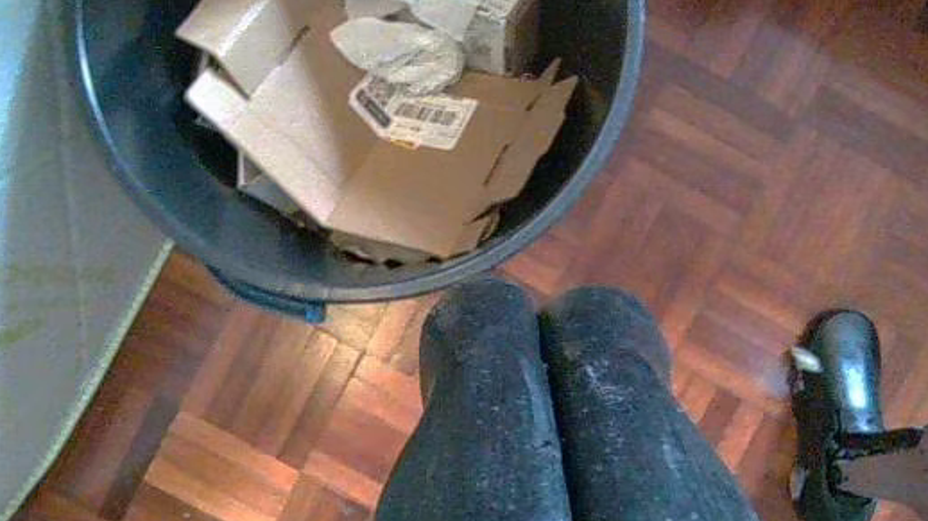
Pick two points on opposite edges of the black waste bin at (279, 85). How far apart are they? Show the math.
True span ≈ 29.2 cm
Opposite edges: (77, 85), (636, 85)
Span in pixels = 636 − 77 = 559 px
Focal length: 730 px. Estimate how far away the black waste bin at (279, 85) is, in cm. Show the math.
Distance from the camera = focal length × true span ÷ span in pixels = 730 × 29.2 ÷ 559 = 38.1 cm
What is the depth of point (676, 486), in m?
0.060
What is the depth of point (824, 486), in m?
0.646
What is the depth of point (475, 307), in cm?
8.8
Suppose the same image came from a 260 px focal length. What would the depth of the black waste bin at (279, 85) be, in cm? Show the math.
Distance from the camera = focal length × true span ÷ span in pixels = 260 × 29.2 ÷ 559 = 13.6 cm
